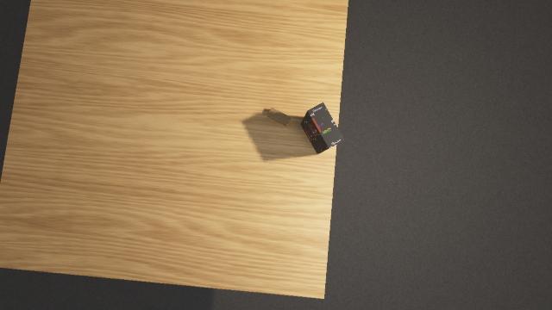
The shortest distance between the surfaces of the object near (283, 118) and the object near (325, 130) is 0.031 metres.
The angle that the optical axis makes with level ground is 86 deg.
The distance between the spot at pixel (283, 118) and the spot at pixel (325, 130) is 0.174 metres.
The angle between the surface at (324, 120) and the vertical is 90 deg.
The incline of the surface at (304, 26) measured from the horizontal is 0 deg.
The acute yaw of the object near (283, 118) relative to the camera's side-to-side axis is 28 deg.
